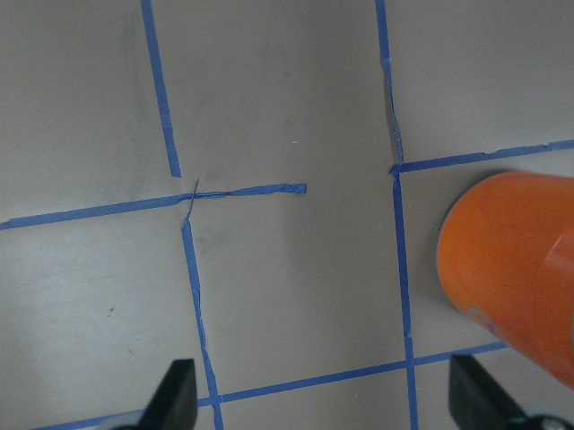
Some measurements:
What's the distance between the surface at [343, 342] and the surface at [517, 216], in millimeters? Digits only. 237
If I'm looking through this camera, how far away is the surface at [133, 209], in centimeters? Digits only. 44.0
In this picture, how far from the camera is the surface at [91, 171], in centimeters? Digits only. 43.0
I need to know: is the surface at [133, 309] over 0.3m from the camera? Yep.
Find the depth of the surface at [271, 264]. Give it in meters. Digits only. 0.467
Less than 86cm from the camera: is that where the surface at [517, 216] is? Yep.
